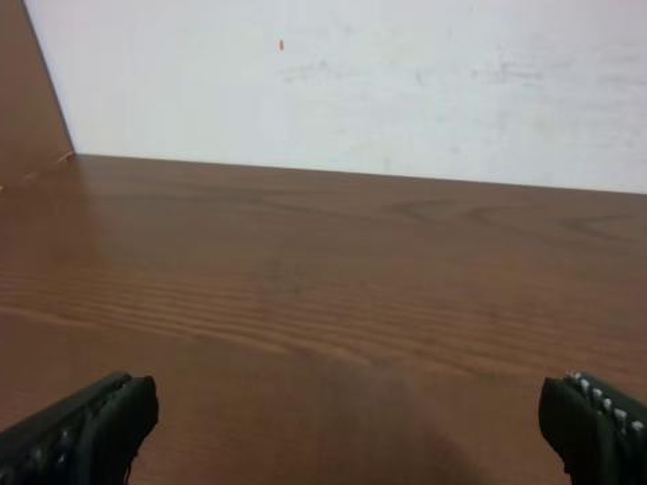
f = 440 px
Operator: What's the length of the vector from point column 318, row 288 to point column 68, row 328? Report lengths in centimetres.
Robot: 20.6 cm
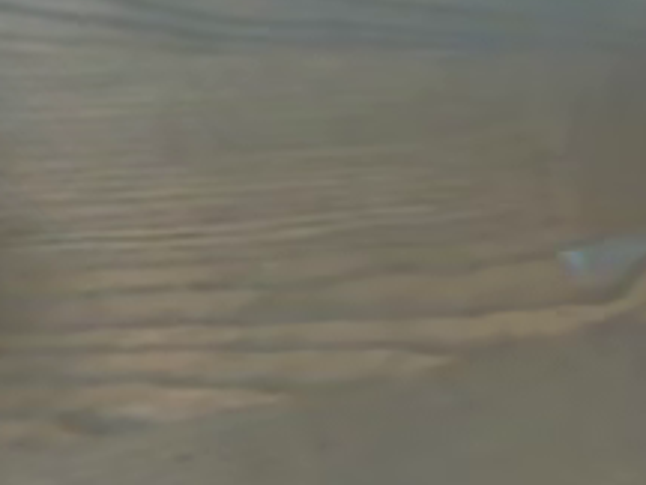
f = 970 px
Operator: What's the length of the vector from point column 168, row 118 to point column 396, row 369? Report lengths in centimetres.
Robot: 16.9 cm
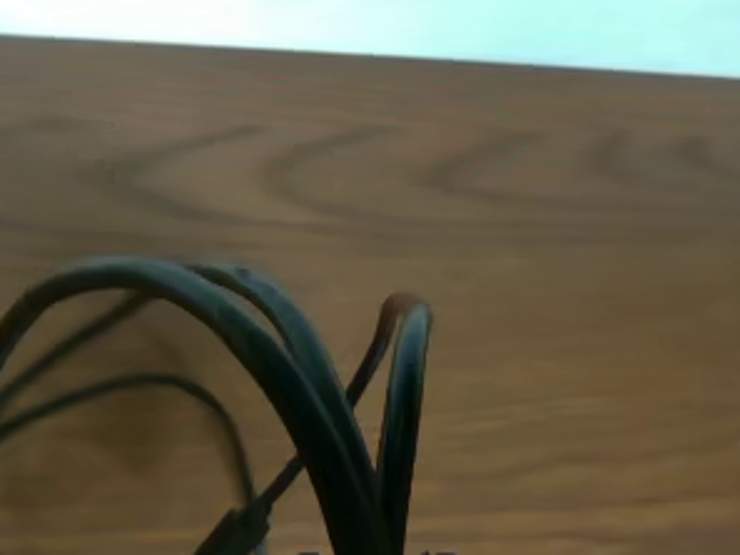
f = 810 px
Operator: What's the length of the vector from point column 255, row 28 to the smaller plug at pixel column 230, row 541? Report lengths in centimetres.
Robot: 31.4 cm
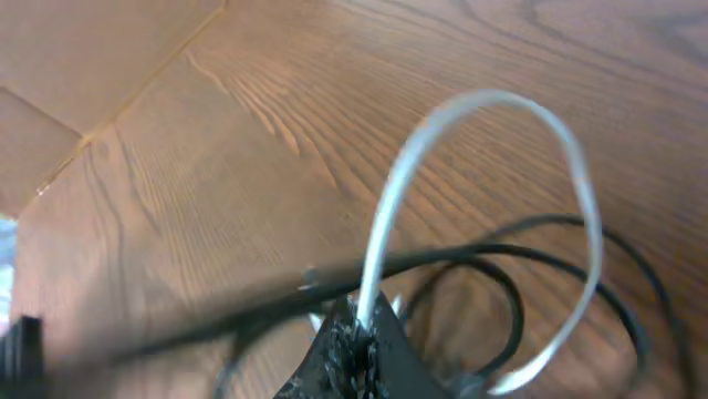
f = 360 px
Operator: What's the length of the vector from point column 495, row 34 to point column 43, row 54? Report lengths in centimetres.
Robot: 72.9 cm
